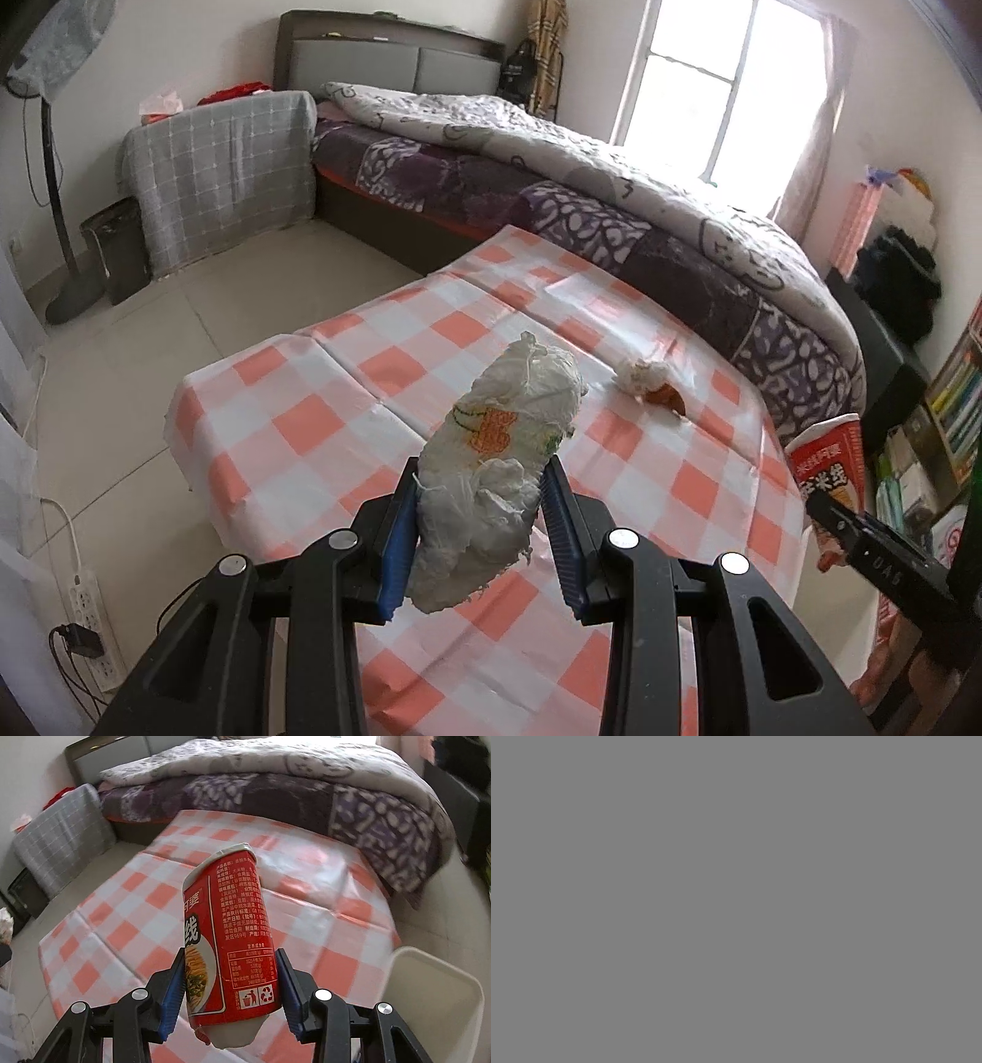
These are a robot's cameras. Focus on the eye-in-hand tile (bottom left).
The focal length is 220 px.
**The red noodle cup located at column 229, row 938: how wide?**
4.3 centimeters

